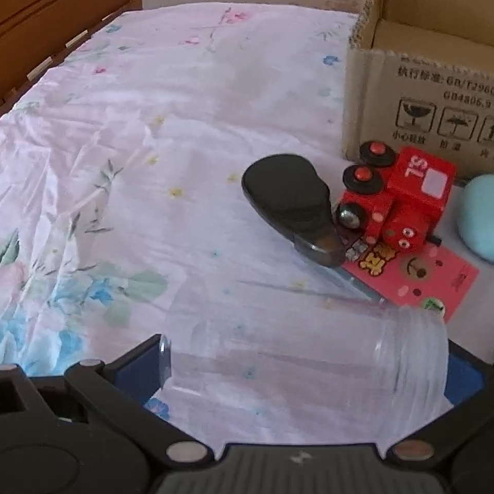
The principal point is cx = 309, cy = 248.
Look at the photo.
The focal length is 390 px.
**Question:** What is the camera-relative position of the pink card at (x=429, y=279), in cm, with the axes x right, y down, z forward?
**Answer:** [6.0, 1.5, 17.2]

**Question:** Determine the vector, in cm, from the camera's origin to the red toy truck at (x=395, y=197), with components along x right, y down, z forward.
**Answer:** [4.2, -2.2, 16.8]

